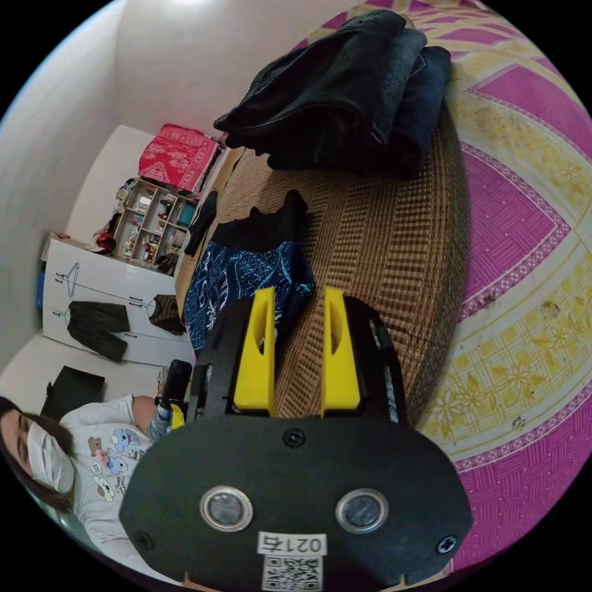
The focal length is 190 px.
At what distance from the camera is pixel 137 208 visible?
2244 mm

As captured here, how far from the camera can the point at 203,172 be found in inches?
93.88

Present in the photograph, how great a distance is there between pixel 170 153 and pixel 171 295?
2204mm

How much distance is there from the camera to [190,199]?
103.94 inches

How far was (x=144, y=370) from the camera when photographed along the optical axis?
226.1 cm

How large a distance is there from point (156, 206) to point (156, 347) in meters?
2.264

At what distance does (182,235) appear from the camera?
9.017 ft

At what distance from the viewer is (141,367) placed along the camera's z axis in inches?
89.31

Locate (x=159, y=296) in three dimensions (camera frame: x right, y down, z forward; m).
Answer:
(-1.951, 0.010, 2.340)

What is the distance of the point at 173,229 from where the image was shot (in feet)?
8.779

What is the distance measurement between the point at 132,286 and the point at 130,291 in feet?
0.229

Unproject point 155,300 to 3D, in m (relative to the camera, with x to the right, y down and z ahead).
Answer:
(-2.010, 0.078, 2.316)

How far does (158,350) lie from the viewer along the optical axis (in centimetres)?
249.5

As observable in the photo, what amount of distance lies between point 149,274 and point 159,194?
138.5 centimetres

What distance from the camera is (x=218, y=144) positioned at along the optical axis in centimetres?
232.7

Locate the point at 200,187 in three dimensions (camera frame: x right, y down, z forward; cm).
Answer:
(-149.2, -166.2, 246.0)
